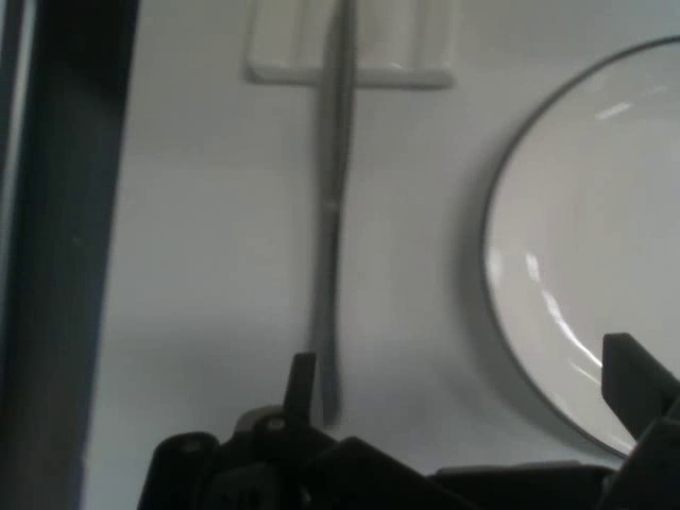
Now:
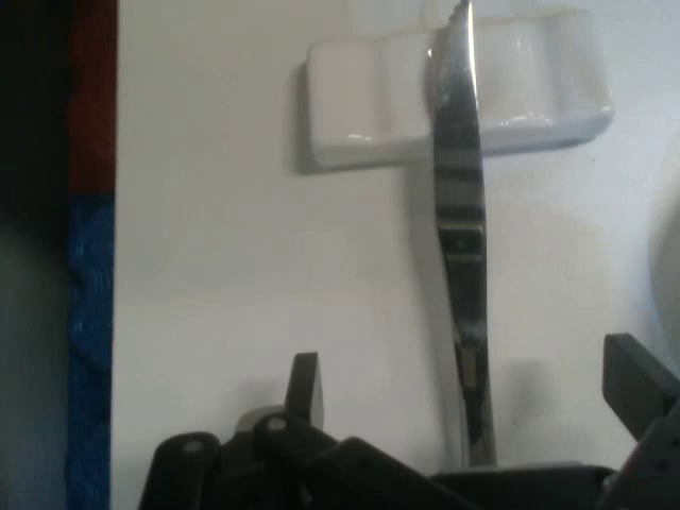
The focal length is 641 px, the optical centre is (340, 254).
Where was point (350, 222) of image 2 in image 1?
[274, 121]
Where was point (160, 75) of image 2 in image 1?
out of view
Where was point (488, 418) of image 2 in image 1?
[336, 266]
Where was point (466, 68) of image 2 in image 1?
[358, 21]
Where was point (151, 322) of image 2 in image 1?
[140, 169]
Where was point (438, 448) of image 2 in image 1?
[304, 281]
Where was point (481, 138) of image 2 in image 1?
[358, 73]
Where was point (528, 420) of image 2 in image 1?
[364, 273]
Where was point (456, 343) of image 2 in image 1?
[325, 214]
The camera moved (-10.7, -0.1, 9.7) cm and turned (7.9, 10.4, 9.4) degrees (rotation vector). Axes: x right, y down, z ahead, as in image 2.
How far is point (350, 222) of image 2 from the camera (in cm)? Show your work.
Match in image 1: (274, 121)
Lens distortion: small
Corrected for the turn = (274, 121) rotated by (-7.9, -10.4, -9.4) degrees = (141, 230)
Disparity in x = 141 - 350 = -209 px
Pixels from centre = 141 - 340 = -199 px
Depth = (focal length * move right - pixels from centre * move ahead) / disparity = (641 * (-10.7) - (-199) * 9.7) / (-209) = (-6858.7 - (-1930.3)) / (-209) = -4928.4 / (-209) = 23.6 cm
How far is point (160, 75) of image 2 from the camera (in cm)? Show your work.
Match in image 1: out of view, so can't triangulate
Estimated depth ~ 25.1 cm
